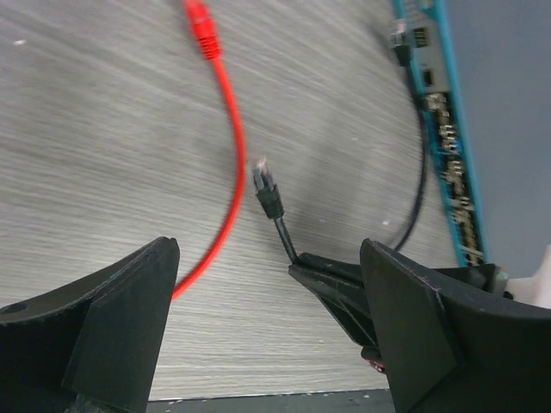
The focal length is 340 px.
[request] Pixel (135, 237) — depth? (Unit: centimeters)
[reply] 22.6cm.
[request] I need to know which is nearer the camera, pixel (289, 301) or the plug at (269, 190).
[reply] The plug at (269, 190).
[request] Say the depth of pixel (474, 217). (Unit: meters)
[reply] 0.349m.
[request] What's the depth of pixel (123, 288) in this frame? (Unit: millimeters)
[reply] 95mm.
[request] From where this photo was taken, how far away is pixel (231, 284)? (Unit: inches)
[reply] 10.6in.
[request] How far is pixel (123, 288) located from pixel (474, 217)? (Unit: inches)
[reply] 14.0in.
